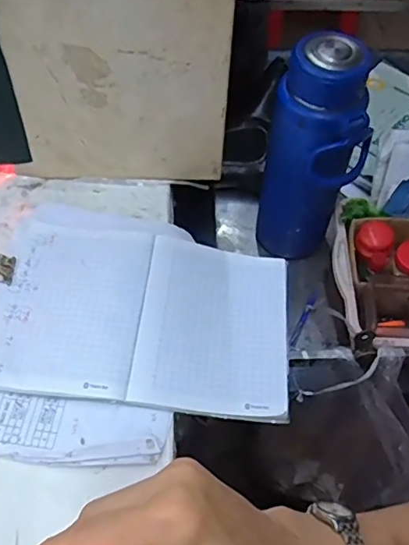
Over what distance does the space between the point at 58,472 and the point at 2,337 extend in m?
0.15

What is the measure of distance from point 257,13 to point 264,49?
0.08m

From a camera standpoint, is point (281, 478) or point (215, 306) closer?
point (215, 306)

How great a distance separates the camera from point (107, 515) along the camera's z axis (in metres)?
0.24

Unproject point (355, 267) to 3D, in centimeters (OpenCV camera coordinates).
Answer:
(18.4, -0.5, 65.0)

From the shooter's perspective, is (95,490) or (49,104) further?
(49,104)

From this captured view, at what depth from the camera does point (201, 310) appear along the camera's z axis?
0.57 m

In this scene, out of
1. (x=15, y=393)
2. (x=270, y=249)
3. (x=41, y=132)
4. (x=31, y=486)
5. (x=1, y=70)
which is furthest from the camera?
(x=270, y=249)

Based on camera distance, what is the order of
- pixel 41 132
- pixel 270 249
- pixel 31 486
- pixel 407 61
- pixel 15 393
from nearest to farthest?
1. pixel 31 486
2. pixel 15 393
3. pixel 41 132
4. pixel 270 249
5. pixel 407 61

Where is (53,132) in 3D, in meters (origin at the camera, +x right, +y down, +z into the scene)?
(-0.169, -0.156, 0.620)

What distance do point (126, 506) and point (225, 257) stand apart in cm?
40.3

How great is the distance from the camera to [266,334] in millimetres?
564

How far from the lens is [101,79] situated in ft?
1.85

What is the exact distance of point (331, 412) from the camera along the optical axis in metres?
0.77

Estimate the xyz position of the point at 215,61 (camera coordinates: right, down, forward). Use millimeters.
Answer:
(11, -210, 551)

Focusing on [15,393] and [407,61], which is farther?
[407,61]

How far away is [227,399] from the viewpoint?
0.51 metres

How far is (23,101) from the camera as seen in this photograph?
58.7 cm

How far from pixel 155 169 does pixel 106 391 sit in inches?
11.49

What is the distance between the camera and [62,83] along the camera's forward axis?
569 mm

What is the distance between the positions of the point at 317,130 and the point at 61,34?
0.885ft

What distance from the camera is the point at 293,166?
2.051 ft

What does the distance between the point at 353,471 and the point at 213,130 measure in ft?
1.72
